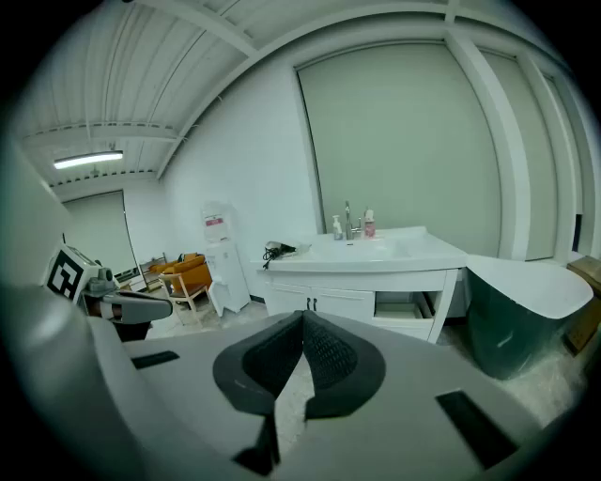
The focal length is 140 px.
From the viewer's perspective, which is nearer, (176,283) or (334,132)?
(334,132)

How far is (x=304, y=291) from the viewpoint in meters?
0.700

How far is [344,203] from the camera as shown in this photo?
110.0cm

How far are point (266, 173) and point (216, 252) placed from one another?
100.6 centimetres

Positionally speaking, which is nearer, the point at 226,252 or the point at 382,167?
the point at 382,167

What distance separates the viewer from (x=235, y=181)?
142.7cm

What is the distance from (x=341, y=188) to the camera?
1.085 m

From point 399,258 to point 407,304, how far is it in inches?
19.28

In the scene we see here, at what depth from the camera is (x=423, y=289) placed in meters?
0.439

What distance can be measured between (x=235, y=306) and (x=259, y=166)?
1.630 meters

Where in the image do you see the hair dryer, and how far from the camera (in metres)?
(275,248), 0.852 metres

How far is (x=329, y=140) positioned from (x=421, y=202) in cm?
87.5

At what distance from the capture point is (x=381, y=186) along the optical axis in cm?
93.8

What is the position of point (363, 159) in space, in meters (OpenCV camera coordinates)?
(0.479, -0.625, 0.952)

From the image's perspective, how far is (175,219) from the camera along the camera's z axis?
2593mm

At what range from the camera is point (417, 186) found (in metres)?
0.816

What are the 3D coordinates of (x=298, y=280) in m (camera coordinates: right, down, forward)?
(-0.016, 0.201, 0.699)
